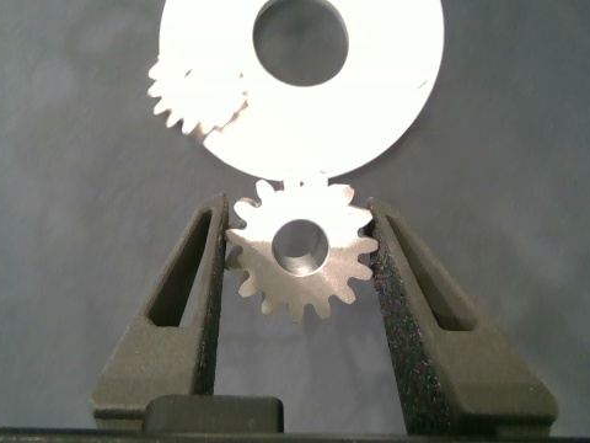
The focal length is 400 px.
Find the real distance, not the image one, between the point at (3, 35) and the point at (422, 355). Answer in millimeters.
245 mm
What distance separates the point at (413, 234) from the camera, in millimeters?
103 mm
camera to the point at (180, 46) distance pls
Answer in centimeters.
19.4 cm
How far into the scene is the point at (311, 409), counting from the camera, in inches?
8.5 in
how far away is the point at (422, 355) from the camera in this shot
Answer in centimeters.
7.9 cm
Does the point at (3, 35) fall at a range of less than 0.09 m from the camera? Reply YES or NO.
NO
